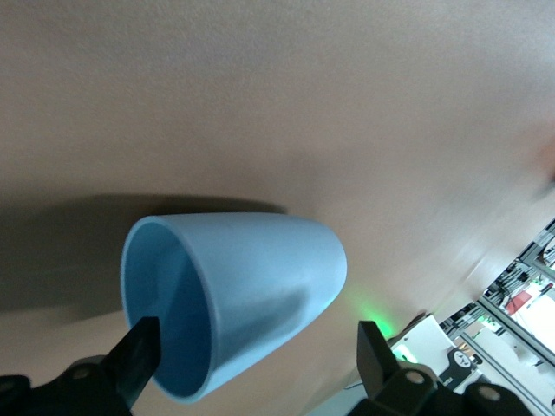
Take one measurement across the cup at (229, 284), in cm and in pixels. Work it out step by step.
True size ≈ 7.4 cm
Edges: (184, 214), (272, 351)
Size in the image = √((272 - 184)² + (351 - 214)²) = 163 px
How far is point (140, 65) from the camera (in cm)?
11.6
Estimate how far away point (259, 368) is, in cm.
37.8
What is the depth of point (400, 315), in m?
0.640
